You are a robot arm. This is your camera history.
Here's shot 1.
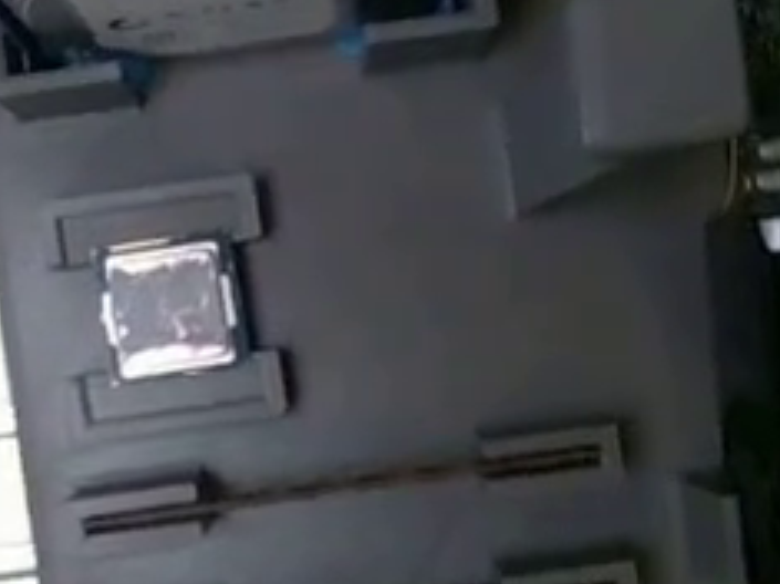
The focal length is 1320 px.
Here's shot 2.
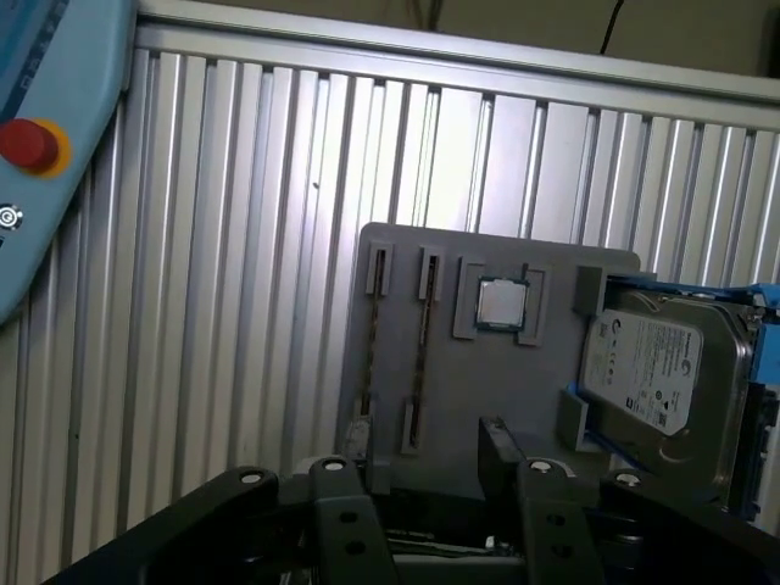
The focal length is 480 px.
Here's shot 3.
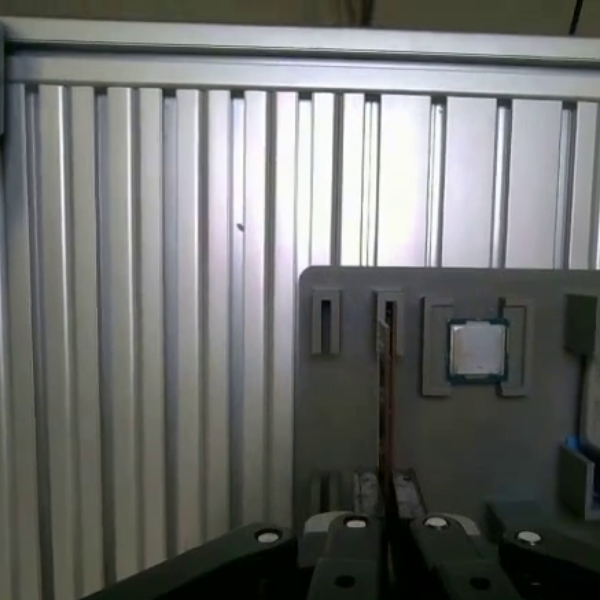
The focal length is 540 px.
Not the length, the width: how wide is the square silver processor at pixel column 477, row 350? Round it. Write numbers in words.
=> Three centimetres.
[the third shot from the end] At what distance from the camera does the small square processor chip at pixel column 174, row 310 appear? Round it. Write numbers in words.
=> Thirty-five centimetres.
